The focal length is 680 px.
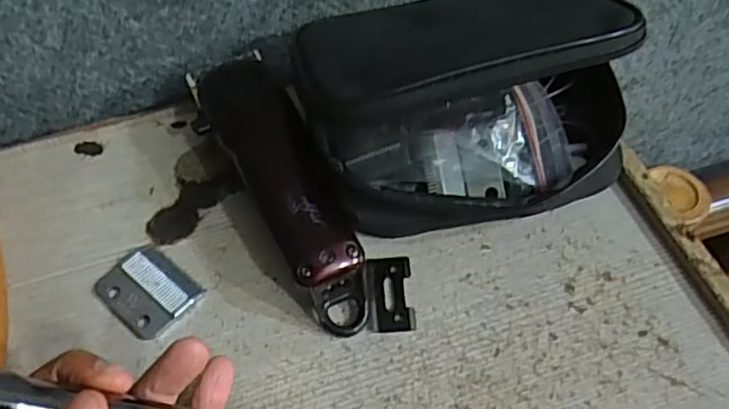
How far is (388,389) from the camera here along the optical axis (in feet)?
1.009

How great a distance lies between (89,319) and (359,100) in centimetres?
17.4

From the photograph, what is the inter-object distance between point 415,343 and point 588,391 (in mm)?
80

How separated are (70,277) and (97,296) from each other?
20 mm

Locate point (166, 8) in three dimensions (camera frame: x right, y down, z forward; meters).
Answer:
(-0.118, -0.117, 0.404)

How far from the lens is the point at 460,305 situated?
33.1cm

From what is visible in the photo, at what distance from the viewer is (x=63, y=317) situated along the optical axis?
0.335 m

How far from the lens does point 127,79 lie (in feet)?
1.422

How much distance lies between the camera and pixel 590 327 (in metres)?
0.321

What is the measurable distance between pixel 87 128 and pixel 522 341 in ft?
0.912

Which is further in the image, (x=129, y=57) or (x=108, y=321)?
(x=129, y=57)

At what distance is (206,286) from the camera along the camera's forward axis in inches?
13.51

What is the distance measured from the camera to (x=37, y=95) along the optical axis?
1.374ft

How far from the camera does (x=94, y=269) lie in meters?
0.352

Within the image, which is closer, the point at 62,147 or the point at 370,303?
the point at 370,303

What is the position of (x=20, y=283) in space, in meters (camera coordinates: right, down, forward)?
(-0.176, 0.041, 0.346)

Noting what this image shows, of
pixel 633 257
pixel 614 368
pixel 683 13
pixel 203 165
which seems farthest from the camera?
pixel 683 13

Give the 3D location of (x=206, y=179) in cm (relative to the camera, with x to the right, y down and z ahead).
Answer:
(-9.0, -1.4, 38.5)

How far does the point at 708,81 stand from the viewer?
2.107ft

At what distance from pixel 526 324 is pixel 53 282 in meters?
0.239

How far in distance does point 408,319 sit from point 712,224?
49.4cm

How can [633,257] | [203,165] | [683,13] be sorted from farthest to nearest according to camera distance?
1. [683,13]
2. [203,165]
3. [633,257]

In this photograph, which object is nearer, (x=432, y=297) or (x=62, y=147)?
(x=432, y=297)
